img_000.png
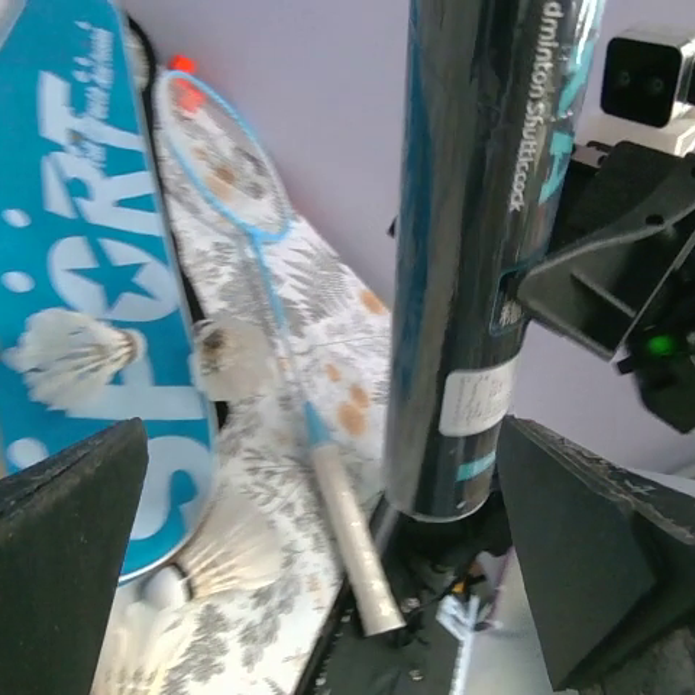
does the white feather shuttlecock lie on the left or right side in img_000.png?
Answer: left
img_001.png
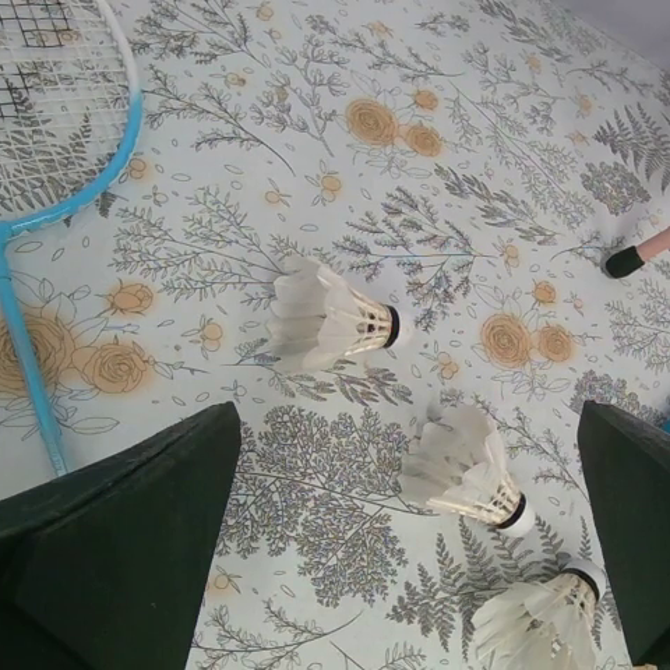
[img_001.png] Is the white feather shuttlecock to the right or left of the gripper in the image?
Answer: right
